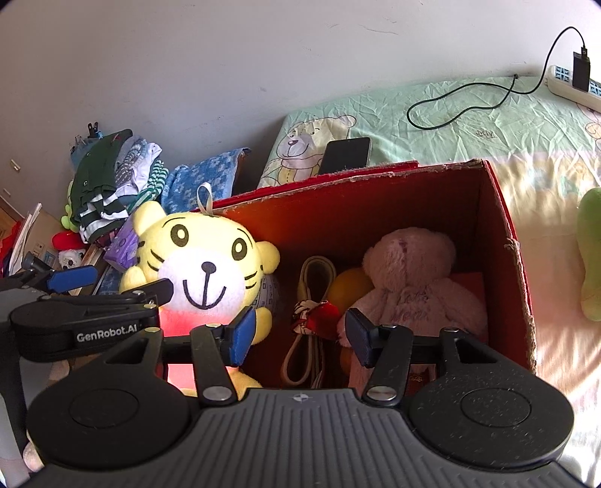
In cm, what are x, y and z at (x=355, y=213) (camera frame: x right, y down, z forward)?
(4.3, -2.5, 22.6)

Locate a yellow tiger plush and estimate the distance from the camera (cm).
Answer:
(203, 270), 20.9 cm

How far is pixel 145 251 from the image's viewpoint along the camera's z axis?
197 mm

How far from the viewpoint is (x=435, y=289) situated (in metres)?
0.171

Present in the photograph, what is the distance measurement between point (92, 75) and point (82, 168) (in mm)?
279

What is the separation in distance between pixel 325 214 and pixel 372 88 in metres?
0.420

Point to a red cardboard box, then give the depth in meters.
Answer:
[503, 240], 0.132 meters

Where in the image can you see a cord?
(312,300)

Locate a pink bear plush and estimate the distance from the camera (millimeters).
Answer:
(409, 278), 177 millimeters

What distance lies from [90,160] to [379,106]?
0.657 m

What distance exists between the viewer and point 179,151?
73.3cm

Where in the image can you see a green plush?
(590, 259)

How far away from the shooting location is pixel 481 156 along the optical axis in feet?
1.034

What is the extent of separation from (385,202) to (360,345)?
0.135 metres

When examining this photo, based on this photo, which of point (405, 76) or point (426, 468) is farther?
point (405, 76)

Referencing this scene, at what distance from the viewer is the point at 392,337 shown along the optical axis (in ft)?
0.283

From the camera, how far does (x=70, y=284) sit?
179mm

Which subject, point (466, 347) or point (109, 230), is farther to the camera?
point (109, 230)

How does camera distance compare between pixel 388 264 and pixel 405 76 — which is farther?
pixel 405 76

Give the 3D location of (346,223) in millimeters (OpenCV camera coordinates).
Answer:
(38, -18, 239)

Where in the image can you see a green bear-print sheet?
[470, 124]

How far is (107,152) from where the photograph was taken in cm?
51.6

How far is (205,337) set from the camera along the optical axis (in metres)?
0.087
